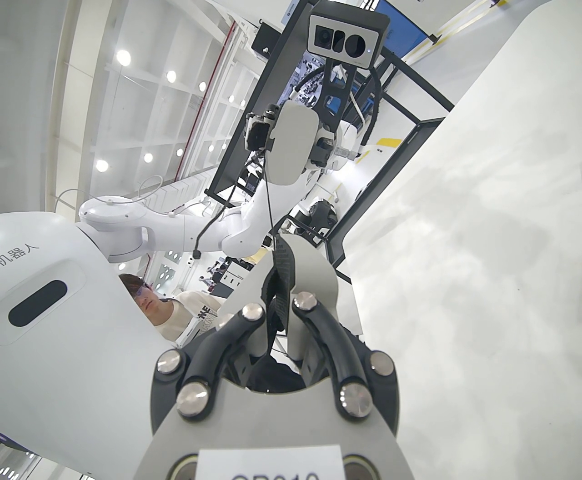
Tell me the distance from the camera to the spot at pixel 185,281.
Depth: 418.4 cm.
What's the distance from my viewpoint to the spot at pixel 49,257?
Estimated at 26.8 cm.
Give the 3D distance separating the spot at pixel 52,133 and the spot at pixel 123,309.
My estimate is 353.8 cm.
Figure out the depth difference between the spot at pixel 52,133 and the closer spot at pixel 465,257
219.8 cm.
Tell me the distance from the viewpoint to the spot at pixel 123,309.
Depth: 33.4 cm.
